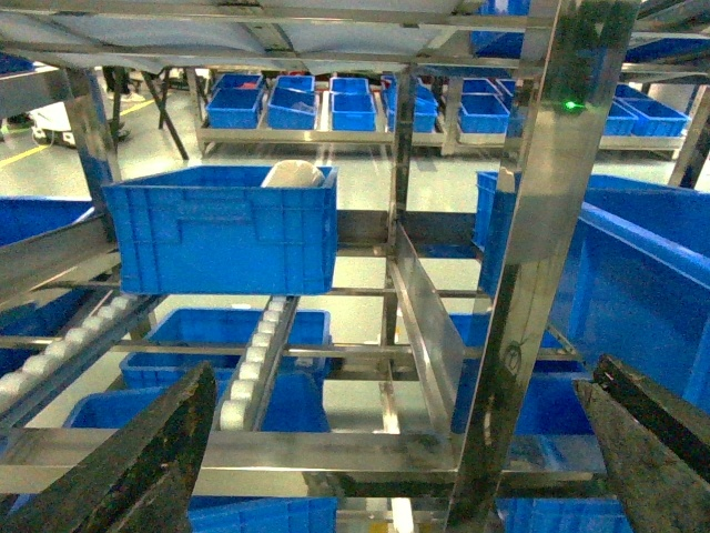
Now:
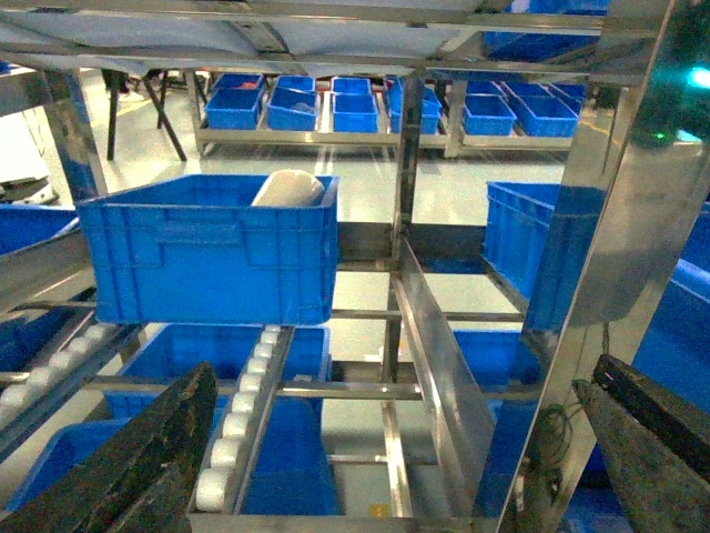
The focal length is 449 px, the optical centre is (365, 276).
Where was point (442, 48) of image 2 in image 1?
[428, 45]
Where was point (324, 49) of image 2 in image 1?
[325, 47]
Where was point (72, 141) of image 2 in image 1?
[90, 137]
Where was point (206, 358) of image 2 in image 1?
[214, 339]
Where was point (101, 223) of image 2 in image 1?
[126, 202]
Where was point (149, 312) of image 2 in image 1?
[167, 284]
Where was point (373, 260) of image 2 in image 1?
[370, 246]
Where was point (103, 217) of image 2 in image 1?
[128, 196]
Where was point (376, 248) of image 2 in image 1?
[373, 234]
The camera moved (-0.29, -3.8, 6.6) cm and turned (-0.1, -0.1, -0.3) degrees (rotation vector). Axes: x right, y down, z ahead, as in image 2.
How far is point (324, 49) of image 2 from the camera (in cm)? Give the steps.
Match in image 1: (325, 47)
Lens distortion: small
Corrected for the turn = (325, 47) rotated by (0.1, 0.1, 0.3) degrees = (327, 46)
Disparity in x = 327 − 324 = 3 px, too small to triangulate
Depth by eye ≈ 54.4 cm
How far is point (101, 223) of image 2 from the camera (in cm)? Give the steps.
Match in image 1: (126, 202)
Lens distortion: small
Corrected for the turn = (126, 202) rotated by (0.1, 0.1, 0.3) degrees = (127, 200)
Disparity in x = 127 − 101 = 26 px
Pixels from centre = 127 − 365 = -238 px
Depth = (focal length × move right − pixels from centre × move ahead) / disparity = (449 × (-0.29) − (-238) × 6.6) / 26 = (-130.21 − (-1570.8)) / 26 = 1440.59 / 26 = 55.4 cm
